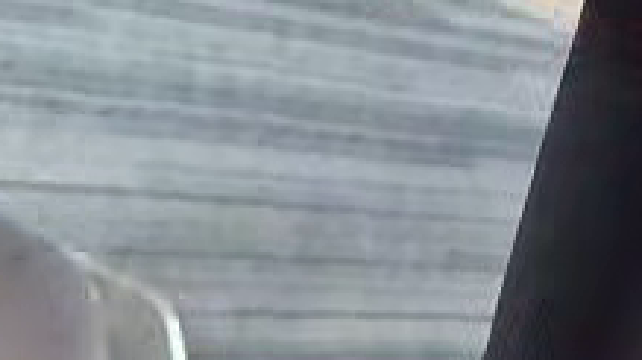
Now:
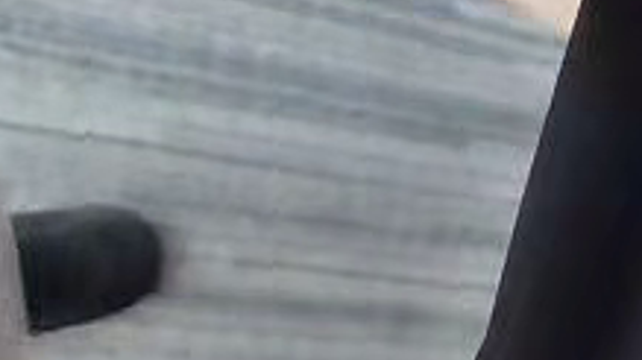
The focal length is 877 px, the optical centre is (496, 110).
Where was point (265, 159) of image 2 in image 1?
[258, 197]
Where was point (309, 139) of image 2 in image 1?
[304, 171]
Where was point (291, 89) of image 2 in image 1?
[281, 118]
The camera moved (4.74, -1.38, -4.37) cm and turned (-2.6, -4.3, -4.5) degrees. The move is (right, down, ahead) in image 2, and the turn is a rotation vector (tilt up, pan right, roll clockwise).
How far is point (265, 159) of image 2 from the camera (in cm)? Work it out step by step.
Match in image 1: (258, 197)
Lens distortion: small
Corrected for the turn = (258, 197) rotated by (2.6, 4.3, 4.5) degrees = (324, 140)
Disparity in x = 324 - 265 = 59 px
Pixels from centre = 324 - 496 = -172 px
Depth = (focal length * move right - pixels from centre * move ahead) / disparity = (877 * 4.74 - (-172) * (-4.37)) / 59 = (4156.98 - 751.64) / 59 = 3405.34 / 59 = 57.7 cm
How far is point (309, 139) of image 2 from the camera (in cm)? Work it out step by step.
Match in image 1: (304, 171)
Lens distortion: small
Corrected for the turn = (304, 171) rotated by (2.6, 4.3, 4.5) degrees = (370, 118)
Disparity in x = 370 - 309 = 61 px
Pixels from centre = 370 - 496 = -126 px
Depth = (focal length * move right - pixels from centre * move ahead) / disparity = (877 * 4.74 - (-126) * (-4.37)) / 61 = (4156.98 - 550.62) / 61 = 3606.36 / 61 = 59.1 cm
